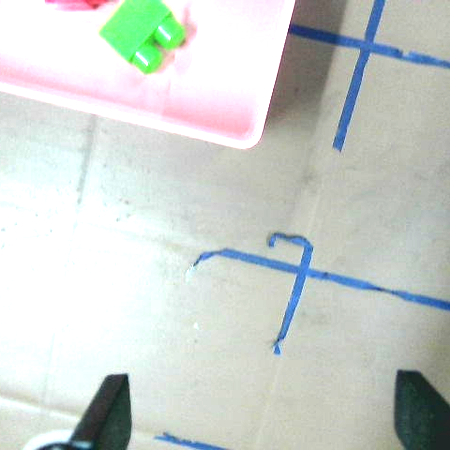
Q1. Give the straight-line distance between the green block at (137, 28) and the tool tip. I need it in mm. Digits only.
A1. 350

